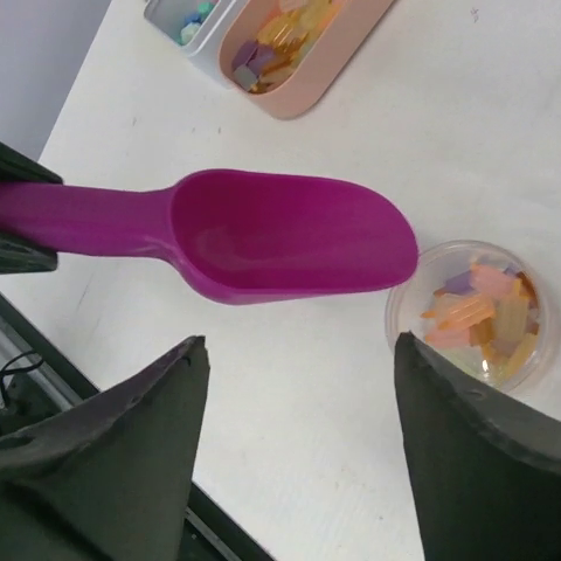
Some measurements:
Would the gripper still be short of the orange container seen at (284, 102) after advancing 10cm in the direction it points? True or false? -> True
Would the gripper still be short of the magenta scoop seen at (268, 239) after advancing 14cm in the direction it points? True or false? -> False
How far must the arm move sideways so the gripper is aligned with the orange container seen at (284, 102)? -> That's 1.4cm left.
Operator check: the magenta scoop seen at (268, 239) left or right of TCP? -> Left!
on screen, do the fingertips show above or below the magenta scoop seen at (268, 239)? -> In the camera image, the fingertips are below the magenta scoop seen at (268, 239).
